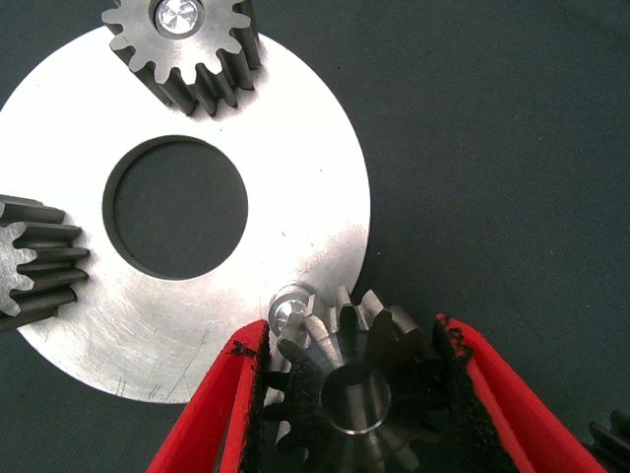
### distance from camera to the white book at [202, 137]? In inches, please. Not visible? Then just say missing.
missing

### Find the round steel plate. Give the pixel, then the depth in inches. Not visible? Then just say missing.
[295, 177], 5.3 in

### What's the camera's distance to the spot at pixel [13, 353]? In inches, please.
5.4 in

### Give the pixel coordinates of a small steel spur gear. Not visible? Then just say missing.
[358, 395]

